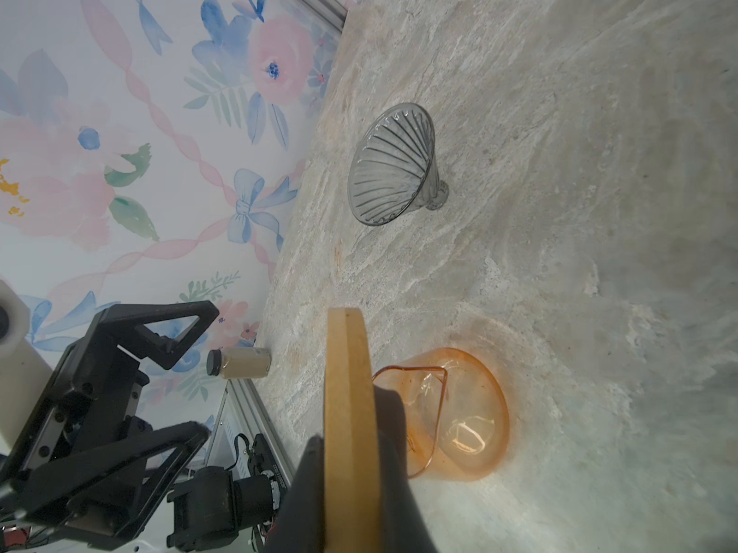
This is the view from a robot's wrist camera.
Between point (352, 314) and point (272, 95), which is further from where the shot was taken?
point (272, 95)
What depth would a depth sensor at the camera report for point (659, 388)? A rough figure will do.
20 cm
I want to know how far point (695, 332) is from the camera. A rough figure will do.
20 cm
Quick one: depth of point (184, 288)? A rough figure will do.
60 cm
